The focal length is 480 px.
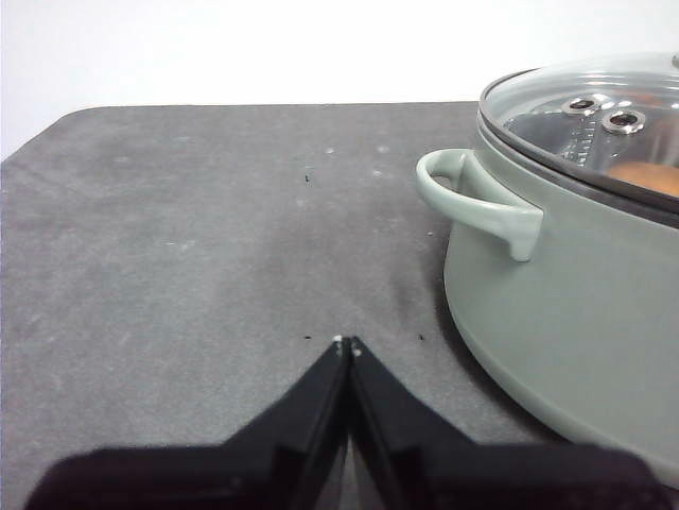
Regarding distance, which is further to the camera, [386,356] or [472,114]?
[472,114]

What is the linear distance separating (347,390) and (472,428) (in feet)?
0.551

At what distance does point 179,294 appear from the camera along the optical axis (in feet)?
1.144

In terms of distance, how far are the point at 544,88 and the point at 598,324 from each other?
18.7 centimetres

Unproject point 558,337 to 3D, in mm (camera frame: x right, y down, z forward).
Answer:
(91, 35, 208)

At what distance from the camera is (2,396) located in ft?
0.889

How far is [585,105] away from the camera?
0.318 m

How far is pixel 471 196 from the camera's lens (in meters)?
0.239

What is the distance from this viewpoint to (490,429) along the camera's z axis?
9.99 inches

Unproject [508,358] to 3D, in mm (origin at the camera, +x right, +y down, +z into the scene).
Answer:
(79, 50, 237)

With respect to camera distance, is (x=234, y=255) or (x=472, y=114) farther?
(x=472, y=114)

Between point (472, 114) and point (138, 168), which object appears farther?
point (472, 114)

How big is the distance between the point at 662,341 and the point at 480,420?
109mm

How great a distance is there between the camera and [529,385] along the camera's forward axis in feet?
0.746

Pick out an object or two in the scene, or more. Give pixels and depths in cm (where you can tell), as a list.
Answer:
- sage-green pot [573,308]: 19.9 cm
- glass lid [594,106]
- bare dark table [192,244]: 40.4 cm
- potato [644,175]

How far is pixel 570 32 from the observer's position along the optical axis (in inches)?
28.38

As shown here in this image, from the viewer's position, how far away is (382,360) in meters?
0.294

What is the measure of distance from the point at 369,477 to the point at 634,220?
0.134m
